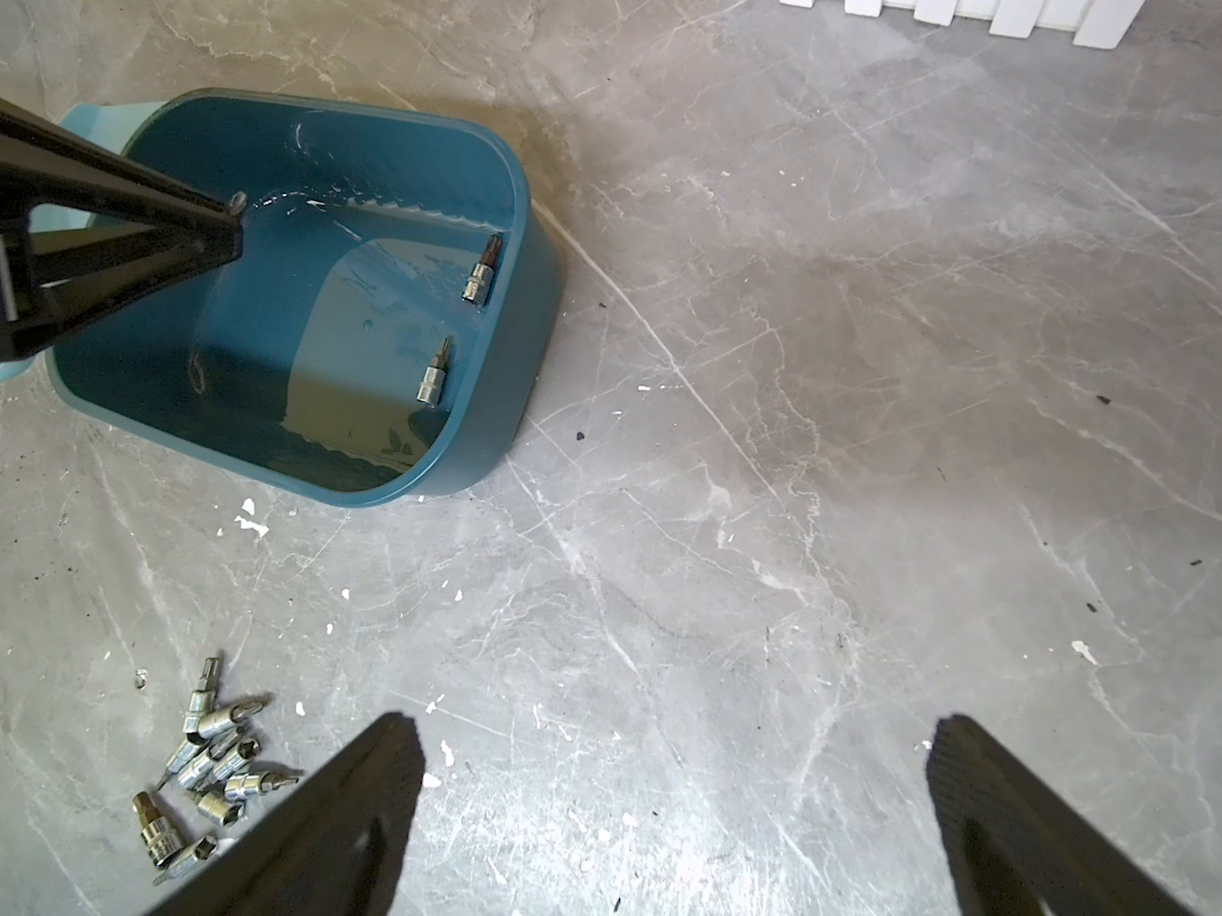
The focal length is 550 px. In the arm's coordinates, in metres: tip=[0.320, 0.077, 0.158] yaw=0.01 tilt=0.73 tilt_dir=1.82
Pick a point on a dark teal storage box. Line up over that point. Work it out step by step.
Dark teal storage box: pixel (531, 277)
Spot straight below the gripper: (736, 643)
Offset right in the picture ≈ -0.085 m
Offset up in the picture ≈ 0.147 m
Picture right, in the arm's axes = (cos(yaw), sin(yaw)) = (cos(0.01), sin(0.01)) = (1.000, 0.010)
Picture up, in the arm's axes = (-sin(yaw), cos(yaw)) = (-0.010, 1.000)
Move = offset right × picture right + offset up × picture up = -0.085 × (1.000, 0.010) + 0.147 × (-0.010, 1.000) = (-0.086, 0.146) m
Goal = tip + move = (0.320, 0.077) + (-0.086, 0.146) = (0.234, 0.223) m
Distance to move = √((-0.086)² + 0.146²) = 0.169 m
Lined up before moving (within 0.02 m)? 0.169 ≥ 0.02, so no
